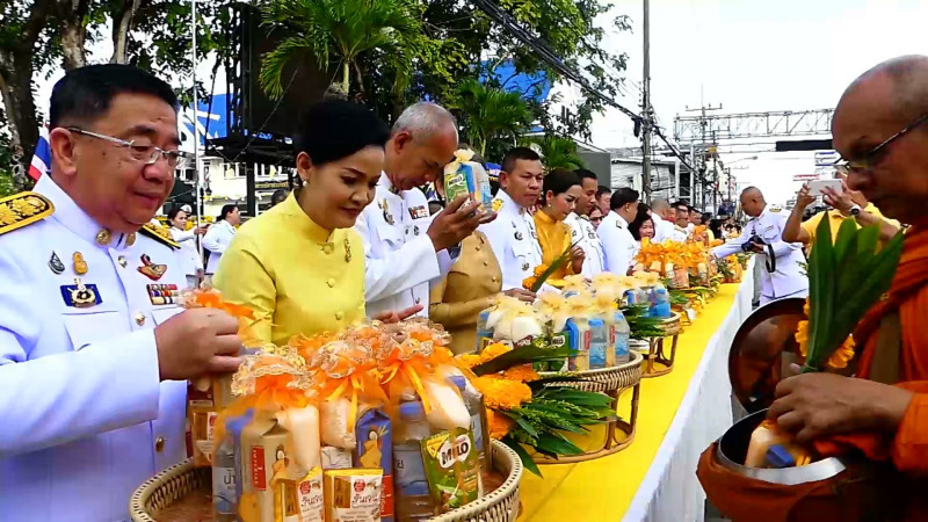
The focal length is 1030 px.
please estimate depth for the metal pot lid Close to 5.6 feet.
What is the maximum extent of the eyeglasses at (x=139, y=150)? Estimated 0.6 feet.
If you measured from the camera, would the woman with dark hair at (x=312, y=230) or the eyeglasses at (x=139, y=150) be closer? The eyeglasses.
